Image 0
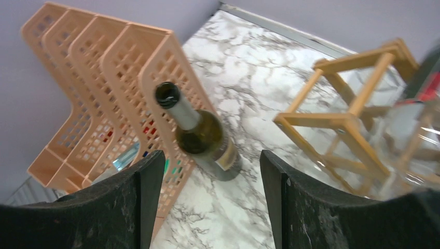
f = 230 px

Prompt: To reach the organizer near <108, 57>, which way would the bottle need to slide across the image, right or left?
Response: left

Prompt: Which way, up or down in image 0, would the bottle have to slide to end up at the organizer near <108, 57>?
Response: up

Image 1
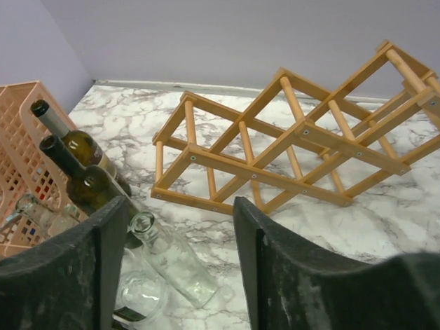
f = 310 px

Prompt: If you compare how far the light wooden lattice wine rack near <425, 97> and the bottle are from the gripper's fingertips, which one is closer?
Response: light wooden lattice wine rack

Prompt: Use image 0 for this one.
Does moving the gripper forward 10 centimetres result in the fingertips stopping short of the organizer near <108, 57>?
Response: Yes.

